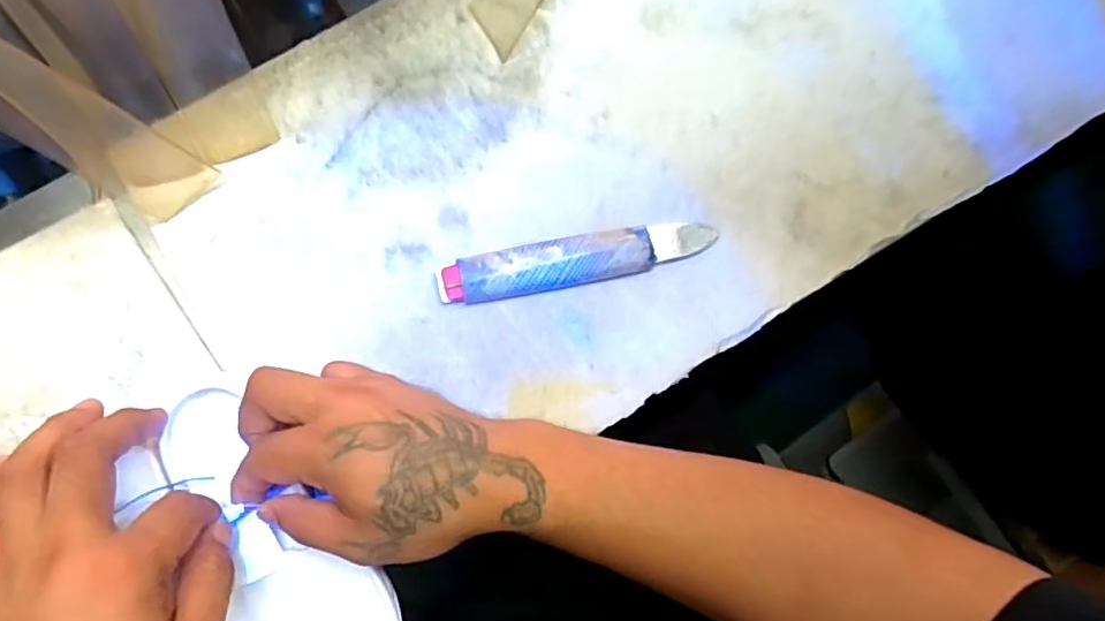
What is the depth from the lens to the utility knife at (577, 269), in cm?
38.6
